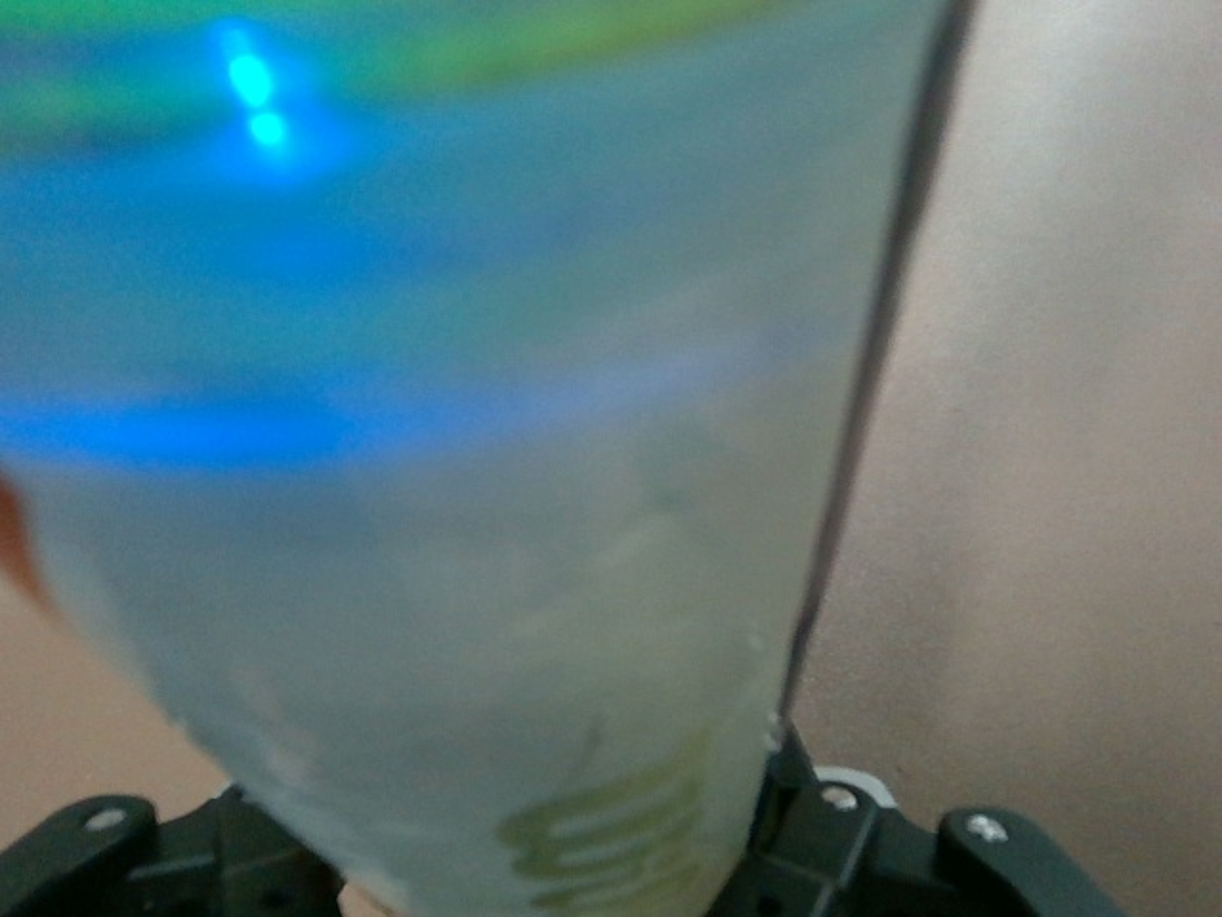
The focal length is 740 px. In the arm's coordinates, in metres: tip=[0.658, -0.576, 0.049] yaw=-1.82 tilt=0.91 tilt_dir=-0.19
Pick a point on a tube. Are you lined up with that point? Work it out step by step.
Tube: pixel (480, 480)
Going straight down, the gripper lands at: (570, 746)
Offset right in the image ≈ -0.007 m
Offset up in the image ≈ 0.015 m
Image right, in the arm's axes = (cos(yaw), sin(yaw)) = (cos(-1.82), sin(-1.82)) = (-0.247, -0.969)
Image up, in the arm's axes = (-sin(yaw), cos(yaw)) = (0.969, -0.247)
Move = offset right · image right + offset up · image up = -0.007 · (-0.247, -0.969) + 0.015 · (0.969, -0.247) = (0.016, 0.003) m
New position = tip + move = (0.658, -0.576) + (0.016, 0.003) = (0.674, -0.573) m
Distance to move = √(0.016² + 0.003²) = 0.016 m
Lined up (within 0.02 m)? 0.016 < 0.02, so yes
